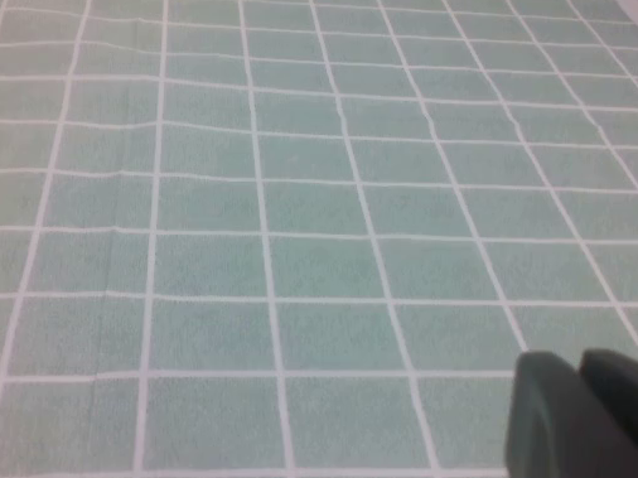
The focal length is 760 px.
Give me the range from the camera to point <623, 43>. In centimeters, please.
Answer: 55.5 cm
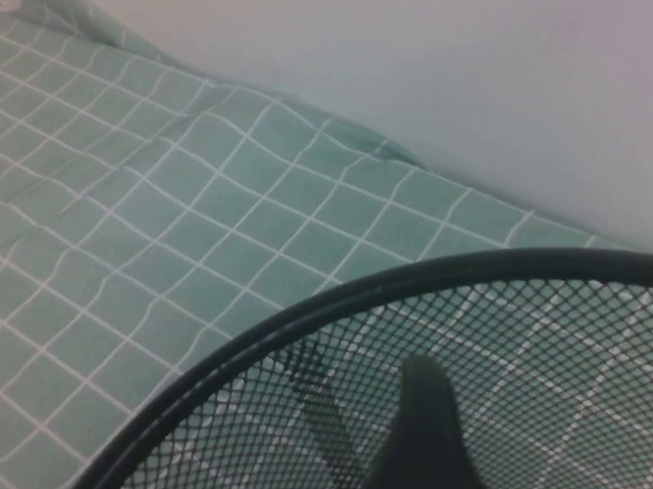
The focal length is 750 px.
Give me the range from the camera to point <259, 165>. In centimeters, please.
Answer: 66.2 cm
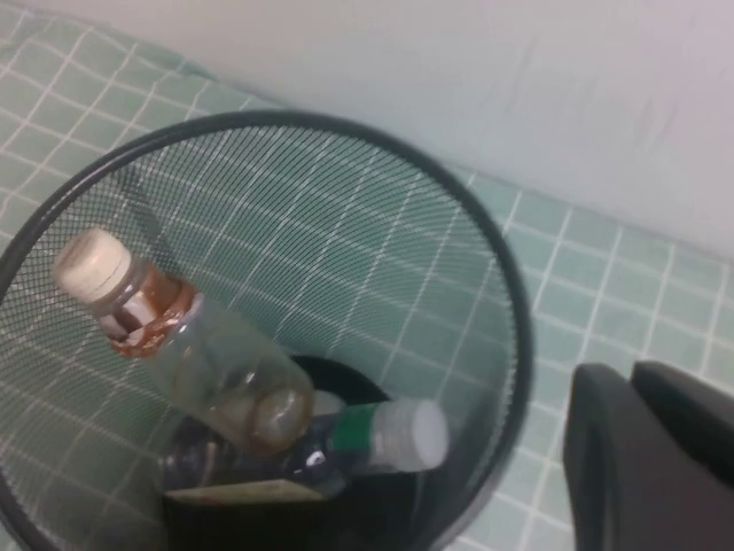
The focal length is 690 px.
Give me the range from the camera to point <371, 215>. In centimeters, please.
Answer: 67.5 cm
